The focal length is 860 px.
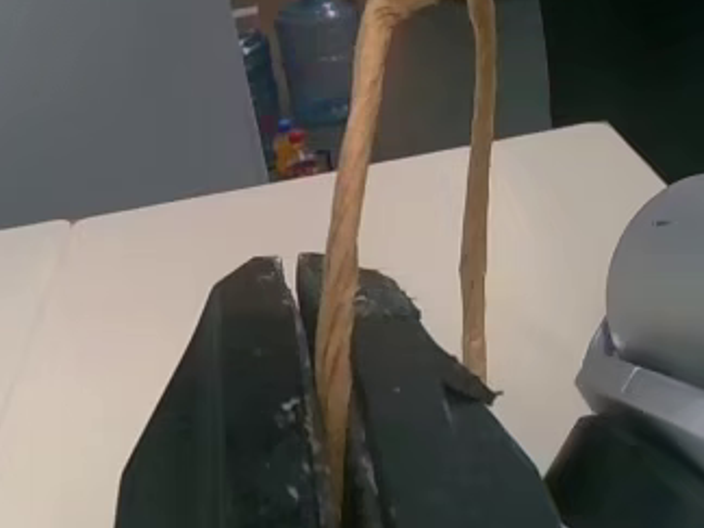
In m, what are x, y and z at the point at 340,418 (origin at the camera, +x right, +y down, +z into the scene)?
(-0.001, 0.012, 0.069)

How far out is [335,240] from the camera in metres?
0.075

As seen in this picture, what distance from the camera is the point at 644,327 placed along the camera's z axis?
20.1 centimetres

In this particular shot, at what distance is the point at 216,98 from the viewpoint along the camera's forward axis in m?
0.760

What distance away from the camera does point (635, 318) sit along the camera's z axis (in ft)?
0.667

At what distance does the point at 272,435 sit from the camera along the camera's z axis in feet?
0.208

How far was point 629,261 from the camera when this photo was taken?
21.0 centimetres

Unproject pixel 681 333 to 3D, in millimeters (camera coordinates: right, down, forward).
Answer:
(68, 14, 192)

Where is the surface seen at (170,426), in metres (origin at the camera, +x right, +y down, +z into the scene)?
(-0.014, 0.013, 0.067)

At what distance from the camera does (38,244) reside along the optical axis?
615 millimetres

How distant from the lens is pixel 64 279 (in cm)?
56.6

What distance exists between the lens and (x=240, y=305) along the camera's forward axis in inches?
3.07
